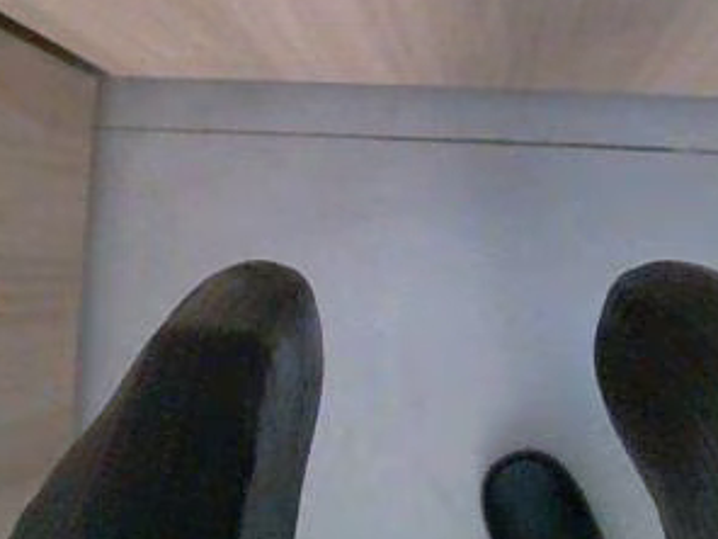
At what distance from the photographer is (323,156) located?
27.28 inches

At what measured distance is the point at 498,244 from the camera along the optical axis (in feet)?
2.222

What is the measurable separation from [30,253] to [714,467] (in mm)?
572

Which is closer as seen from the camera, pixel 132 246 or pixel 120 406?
pixel 120 406

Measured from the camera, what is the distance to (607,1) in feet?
1.422

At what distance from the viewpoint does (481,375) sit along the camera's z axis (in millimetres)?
680

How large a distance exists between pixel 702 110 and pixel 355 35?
26.9 cm

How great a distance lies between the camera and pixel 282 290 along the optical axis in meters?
0.092

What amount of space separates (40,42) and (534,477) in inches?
16.76

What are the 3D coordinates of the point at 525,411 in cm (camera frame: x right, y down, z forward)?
(11.4, 9.7, 67.6)

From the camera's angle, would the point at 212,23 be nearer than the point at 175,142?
Yes

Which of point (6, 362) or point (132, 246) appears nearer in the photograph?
point (6, 362)

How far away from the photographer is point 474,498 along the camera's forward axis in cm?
68.6

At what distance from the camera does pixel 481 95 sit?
2.216ft

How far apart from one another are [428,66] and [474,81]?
0.153 feet

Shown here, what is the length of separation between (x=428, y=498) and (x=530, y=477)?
0.072 metres

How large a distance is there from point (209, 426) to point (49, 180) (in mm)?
585

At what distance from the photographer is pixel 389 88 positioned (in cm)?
68.5

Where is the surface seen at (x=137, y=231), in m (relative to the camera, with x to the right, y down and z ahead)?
(-0.159, -0.028, 0.713)

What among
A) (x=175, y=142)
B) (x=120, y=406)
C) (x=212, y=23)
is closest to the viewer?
(x=120, y=406)

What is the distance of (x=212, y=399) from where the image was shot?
0.228 ft

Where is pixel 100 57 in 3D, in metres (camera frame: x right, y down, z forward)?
(-0.165, -0.136, 0.632)

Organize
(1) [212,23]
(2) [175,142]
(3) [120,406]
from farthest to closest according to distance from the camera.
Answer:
(2) [175,142] > (1) [212,23] > (3) [120,406]
